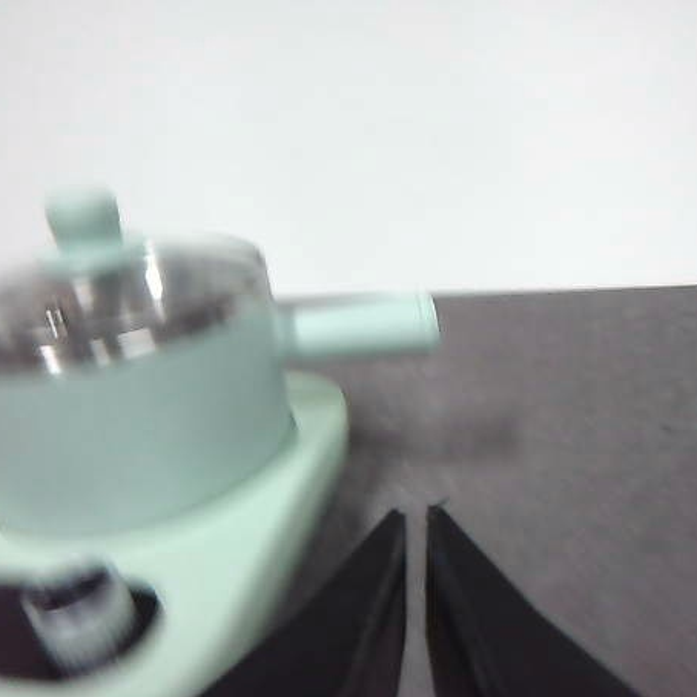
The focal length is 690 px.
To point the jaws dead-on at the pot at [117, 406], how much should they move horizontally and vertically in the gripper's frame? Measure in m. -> 0.121 m to the left / 0.046 m down
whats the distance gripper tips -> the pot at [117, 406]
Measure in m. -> 0.202 m
